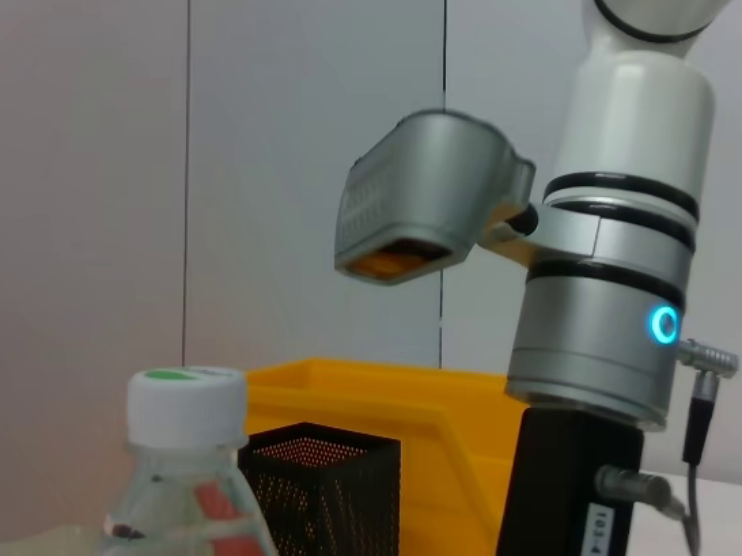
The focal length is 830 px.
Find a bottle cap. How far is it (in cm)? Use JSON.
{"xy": [181, 407], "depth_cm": 22.3}
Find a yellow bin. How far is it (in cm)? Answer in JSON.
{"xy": [453, 487], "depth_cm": 49.1}
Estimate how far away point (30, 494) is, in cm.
51.8
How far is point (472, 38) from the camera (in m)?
0.957
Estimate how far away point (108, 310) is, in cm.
56.8
